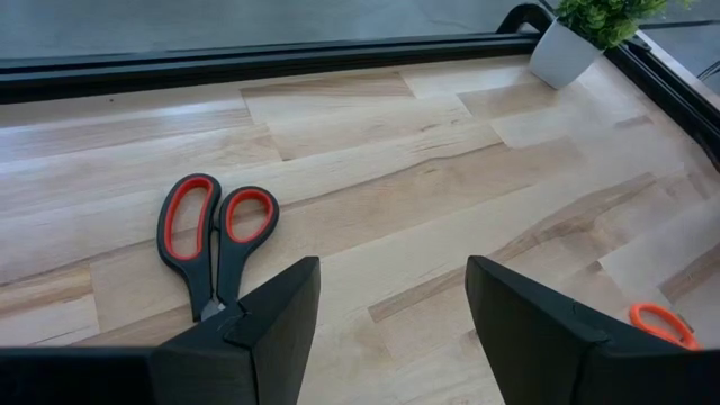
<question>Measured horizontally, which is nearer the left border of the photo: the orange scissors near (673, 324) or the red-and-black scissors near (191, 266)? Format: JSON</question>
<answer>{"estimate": "the red-and-black scissors"}</answer>
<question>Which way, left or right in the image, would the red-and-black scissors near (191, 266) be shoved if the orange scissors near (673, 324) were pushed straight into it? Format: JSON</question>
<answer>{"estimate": "left"}</answer>
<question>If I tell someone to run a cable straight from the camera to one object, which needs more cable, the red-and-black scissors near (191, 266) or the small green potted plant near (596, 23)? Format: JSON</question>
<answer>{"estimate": "the small green potted plant"}</answer>
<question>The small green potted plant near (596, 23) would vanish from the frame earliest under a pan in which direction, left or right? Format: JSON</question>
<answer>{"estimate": "left"}</answer>
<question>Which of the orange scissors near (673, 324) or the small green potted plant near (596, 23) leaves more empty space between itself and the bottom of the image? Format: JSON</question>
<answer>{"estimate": "the small green potted plant"}</answer>
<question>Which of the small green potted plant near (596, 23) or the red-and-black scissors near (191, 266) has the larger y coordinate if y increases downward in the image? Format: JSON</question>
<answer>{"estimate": "the red-and-black scissors"}</answer>
